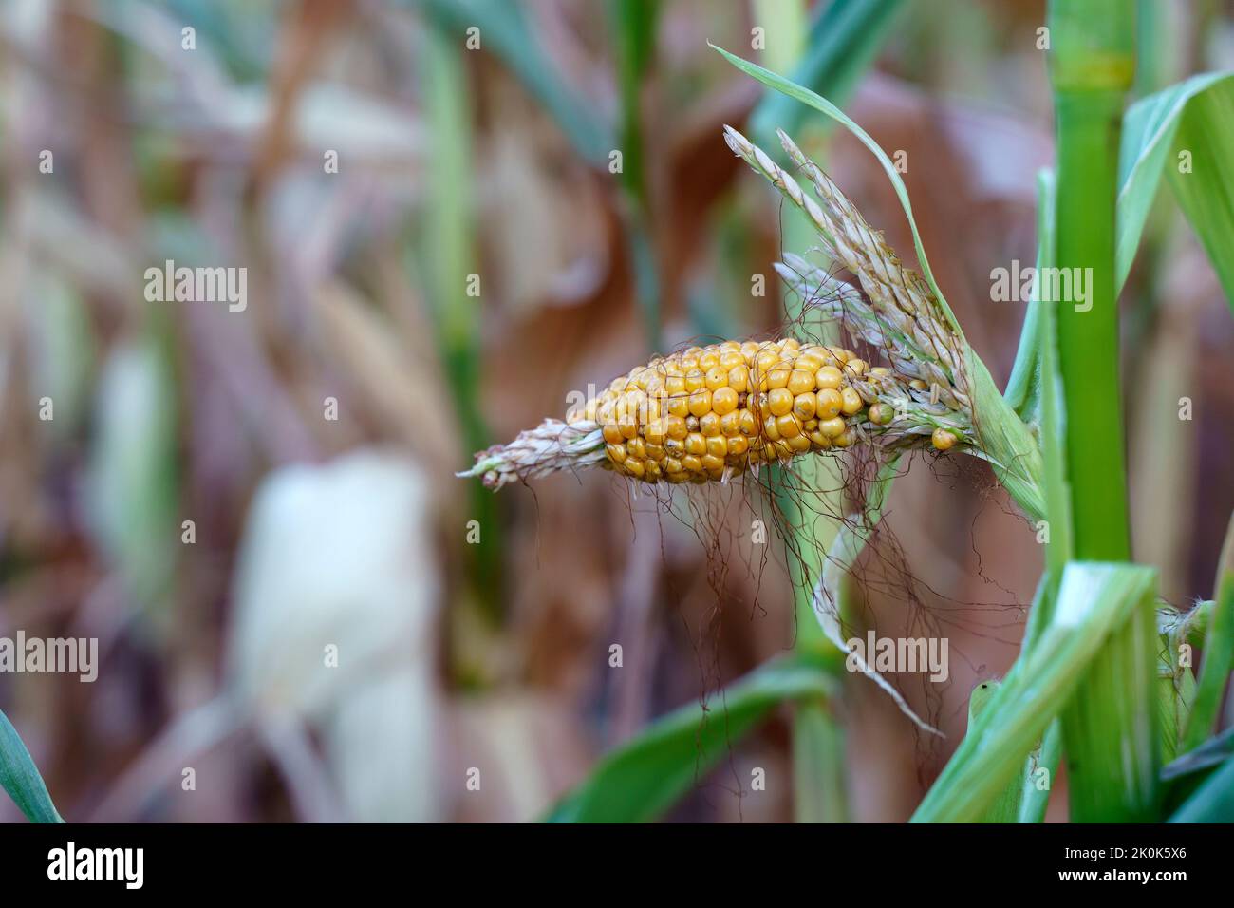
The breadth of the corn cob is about 0.038 m.
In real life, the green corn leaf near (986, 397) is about 0.167 m long.
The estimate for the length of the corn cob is 0.147 m.
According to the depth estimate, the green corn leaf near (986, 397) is 0.404 m from the camera.
